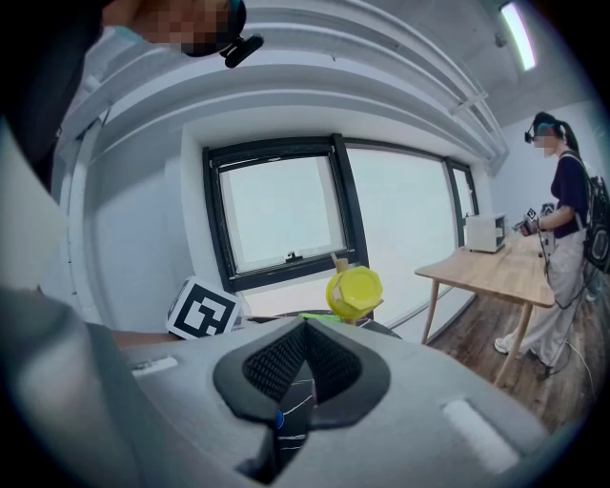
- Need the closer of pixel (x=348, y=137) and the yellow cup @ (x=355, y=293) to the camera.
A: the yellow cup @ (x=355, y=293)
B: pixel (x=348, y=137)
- A
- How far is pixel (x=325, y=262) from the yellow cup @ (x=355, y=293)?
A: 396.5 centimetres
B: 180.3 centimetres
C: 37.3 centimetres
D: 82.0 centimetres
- D
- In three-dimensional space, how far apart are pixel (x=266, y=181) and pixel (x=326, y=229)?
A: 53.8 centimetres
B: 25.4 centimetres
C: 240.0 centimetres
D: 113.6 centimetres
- A
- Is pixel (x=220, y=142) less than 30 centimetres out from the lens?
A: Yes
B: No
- B
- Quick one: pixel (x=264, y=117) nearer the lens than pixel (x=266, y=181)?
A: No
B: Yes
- B
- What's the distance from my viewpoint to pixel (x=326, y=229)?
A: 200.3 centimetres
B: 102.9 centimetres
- B
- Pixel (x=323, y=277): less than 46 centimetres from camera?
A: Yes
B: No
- B
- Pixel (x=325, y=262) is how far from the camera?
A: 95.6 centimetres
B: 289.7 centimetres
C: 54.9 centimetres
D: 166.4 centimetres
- A
